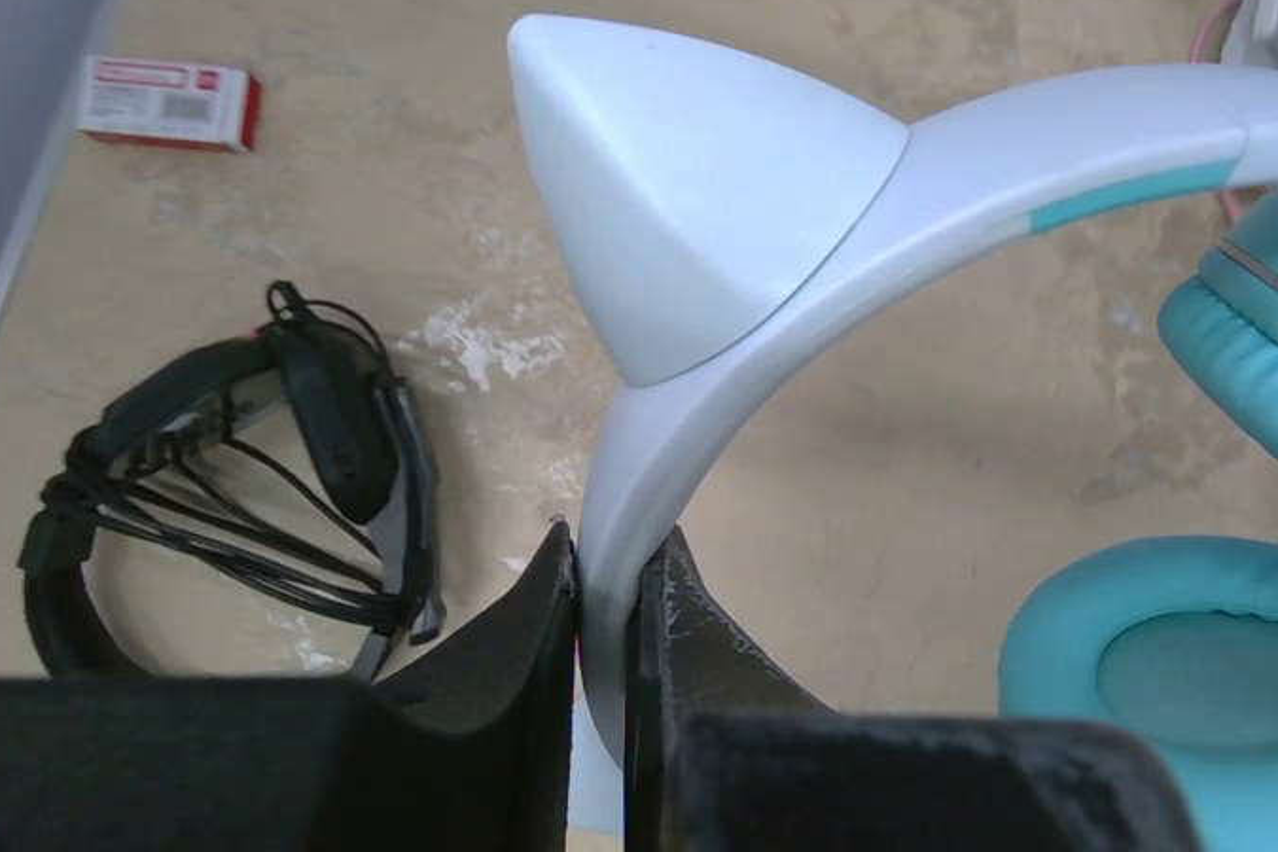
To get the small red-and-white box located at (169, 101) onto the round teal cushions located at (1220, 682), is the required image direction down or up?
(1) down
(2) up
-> 1
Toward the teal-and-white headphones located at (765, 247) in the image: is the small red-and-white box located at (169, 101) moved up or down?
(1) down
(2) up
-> 1
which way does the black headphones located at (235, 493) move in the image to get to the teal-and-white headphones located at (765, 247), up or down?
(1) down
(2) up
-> 2
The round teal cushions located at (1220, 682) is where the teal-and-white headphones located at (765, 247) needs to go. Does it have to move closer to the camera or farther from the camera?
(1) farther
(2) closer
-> 1
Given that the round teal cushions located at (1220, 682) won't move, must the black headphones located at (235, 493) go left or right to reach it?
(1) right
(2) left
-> 1
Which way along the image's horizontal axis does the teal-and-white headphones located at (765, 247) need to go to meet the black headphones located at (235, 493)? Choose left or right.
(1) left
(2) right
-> 1
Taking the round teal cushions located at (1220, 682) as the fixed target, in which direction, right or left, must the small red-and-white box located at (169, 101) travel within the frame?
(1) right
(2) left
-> 1
